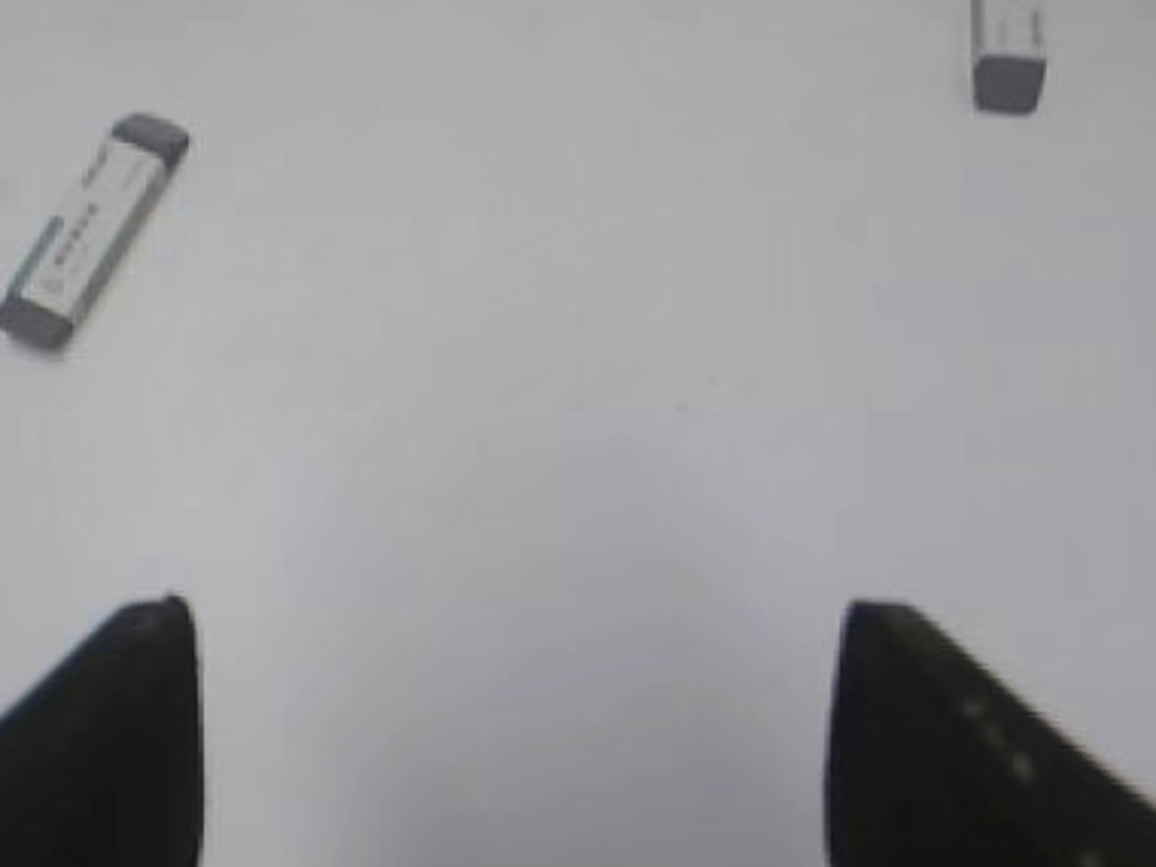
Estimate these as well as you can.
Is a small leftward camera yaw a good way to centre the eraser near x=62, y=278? Yes.
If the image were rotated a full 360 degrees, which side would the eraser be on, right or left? Left.
